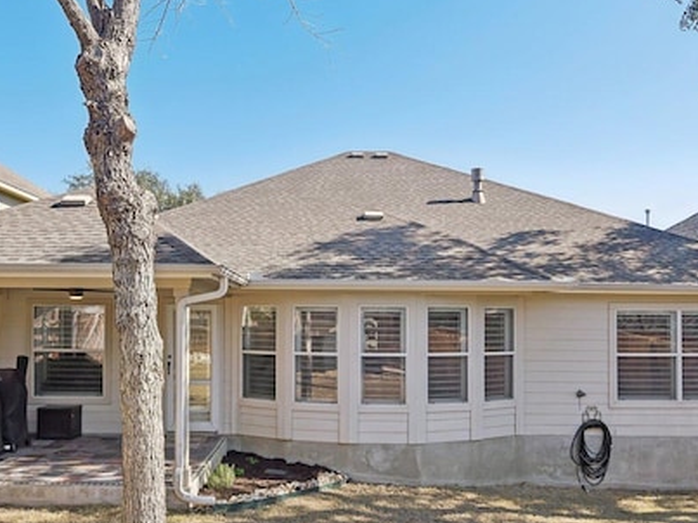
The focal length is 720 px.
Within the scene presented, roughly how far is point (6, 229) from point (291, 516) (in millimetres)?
4418

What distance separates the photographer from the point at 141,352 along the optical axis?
3936mm

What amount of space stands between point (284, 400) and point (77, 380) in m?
3.22

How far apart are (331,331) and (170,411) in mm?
2691

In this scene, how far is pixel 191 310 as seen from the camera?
9853 mm

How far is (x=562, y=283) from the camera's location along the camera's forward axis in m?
8.92

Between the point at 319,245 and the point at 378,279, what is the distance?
1.71 meters

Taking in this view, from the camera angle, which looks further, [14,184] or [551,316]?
[14,184]

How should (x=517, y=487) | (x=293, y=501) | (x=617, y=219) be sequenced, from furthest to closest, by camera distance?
(x=617, y=219)
(x=517, y=487)
(x=293, y=501)

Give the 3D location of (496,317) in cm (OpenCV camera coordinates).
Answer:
(195, 74, 960)

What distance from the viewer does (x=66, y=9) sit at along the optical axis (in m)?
4.21

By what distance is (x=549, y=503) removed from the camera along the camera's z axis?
8.48 meters

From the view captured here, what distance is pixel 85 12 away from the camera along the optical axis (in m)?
4.38

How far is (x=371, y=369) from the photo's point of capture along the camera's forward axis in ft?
29.4

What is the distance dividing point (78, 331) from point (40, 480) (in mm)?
3156

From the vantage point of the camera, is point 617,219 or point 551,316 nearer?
point 551,316

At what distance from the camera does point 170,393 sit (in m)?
9.87

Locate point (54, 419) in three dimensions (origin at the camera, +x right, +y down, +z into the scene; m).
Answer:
(-4.00, 2.15, 9.65)

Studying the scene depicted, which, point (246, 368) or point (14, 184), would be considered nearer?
point (246, 368)

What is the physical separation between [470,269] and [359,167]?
5883 mm

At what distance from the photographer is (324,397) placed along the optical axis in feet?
29.9

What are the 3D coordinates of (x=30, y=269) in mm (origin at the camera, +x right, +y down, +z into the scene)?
(-3012, 74, 6672)

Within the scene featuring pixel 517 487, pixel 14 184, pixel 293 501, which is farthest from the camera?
pixel 14 184
